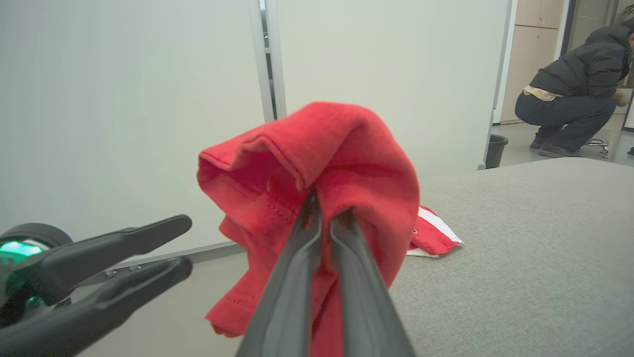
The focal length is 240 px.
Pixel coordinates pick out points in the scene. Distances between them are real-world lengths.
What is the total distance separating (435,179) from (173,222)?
23.28 inches

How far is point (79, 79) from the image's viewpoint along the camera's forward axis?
673 millimetres

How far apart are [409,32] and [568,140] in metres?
1.682

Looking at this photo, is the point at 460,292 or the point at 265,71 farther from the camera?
the point at 265,71

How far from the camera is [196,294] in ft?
2.572

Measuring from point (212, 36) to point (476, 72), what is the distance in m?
1.024

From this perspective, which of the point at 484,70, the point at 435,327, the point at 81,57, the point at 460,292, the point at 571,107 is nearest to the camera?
the point at 435,327

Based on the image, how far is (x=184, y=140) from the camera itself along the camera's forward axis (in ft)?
2.649

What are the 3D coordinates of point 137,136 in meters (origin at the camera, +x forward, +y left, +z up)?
(0.765, 0.573, 0.135)

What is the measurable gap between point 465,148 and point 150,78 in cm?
126.5

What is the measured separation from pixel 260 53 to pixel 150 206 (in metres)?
0.646

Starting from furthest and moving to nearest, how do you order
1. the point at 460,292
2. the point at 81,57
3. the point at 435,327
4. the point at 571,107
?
the point at 571,107
the point at 81,57
the point at 460,292
the point at 435,327

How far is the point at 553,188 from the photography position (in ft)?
1.700

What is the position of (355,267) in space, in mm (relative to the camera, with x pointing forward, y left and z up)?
(68, -11, -25)

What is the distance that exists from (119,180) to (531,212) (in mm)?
1110

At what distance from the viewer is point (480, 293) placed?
298 mm

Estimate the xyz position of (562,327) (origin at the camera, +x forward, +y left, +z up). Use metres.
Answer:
(0.255, -0.276, -0.166)

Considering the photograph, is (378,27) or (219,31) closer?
(219,31)

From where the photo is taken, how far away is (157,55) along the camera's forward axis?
2.324 feet

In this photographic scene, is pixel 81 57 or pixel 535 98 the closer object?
pixel 81 57

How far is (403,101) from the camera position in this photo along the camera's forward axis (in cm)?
95.8

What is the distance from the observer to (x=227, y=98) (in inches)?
31.55

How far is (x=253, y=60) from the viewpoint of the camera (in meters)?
0.785
